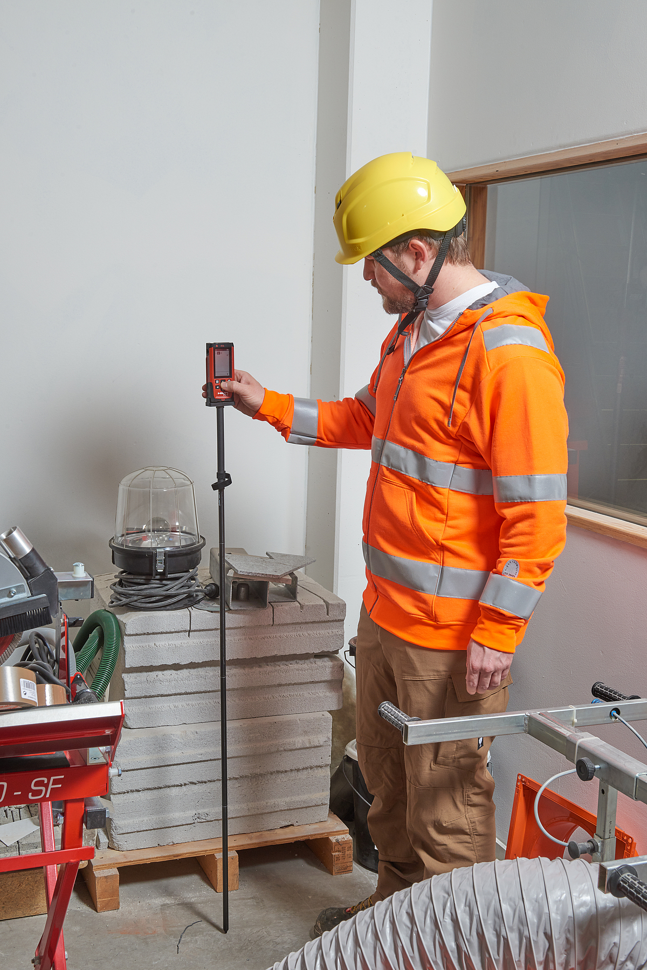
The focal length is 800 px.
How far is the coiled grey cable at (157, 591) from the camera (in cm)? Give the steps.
Opposite edges: (111, 594), (204, 590)
Real size ≈ 27.6 cm
Size in the image = √((204 − 111)² + (594 − 590)²) = 93 px
Distance from the camera = focal length × real size ÷ size in the image = 800 × 27.6 ÷ 93 = 237.4 cm
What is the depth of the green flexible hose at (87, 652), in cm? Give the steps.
Opposite edges: (114, 615), (90, 688)
Real size ≈ 20.7 cm
Size in the image = √((114 − 90)² + (688 − 615)²) = 77 px
Distance from the camera = focal length × real size ÷ size in the image = 800 × 20.7 ÷ 77 = 215.1 cm
